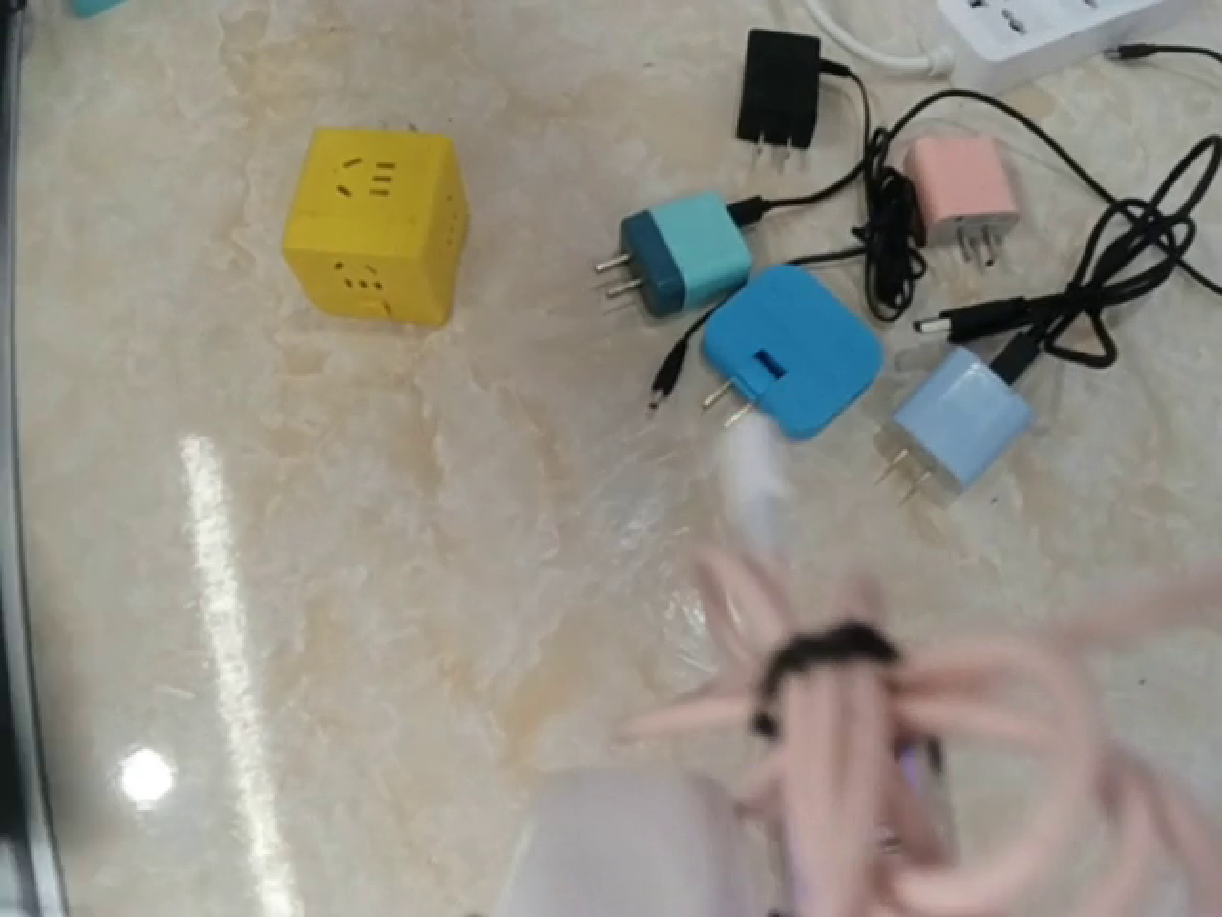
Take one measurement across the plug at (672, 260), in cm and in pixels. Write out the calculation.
Physical size ≈ 4.5 cm
Edge pixels: (649, 211), (695, 308)
Size in pixels = √((695 − 649)² + (308 − 211)²) = 107 px
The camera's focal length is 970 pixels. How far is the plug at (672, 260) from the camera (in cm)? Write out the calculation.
Depth = focal length × physical size / size in pixels = 970 × 4.5 / 107 = 40.8 cm
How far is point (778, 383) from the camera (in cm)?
38.9
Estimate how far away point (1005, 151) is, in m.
0.440
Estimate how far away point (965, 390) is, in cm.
37.0
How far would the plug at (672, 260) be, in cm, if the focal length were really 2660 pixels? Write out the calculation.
Depth = focal length × physical size / size in pixels = 2660 × 4.5 / 107 = 111.9 cm
